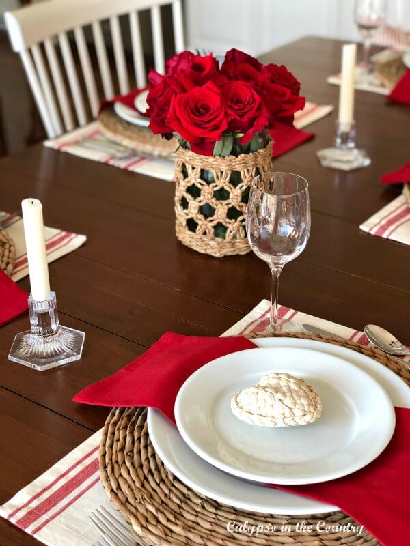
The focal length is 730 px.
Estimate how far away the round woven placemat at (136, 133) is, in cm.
145.8
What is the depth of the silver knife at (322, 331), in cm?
90.7
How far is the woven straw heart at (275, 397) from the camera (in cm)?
67.1
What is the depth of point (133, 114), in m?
1.502
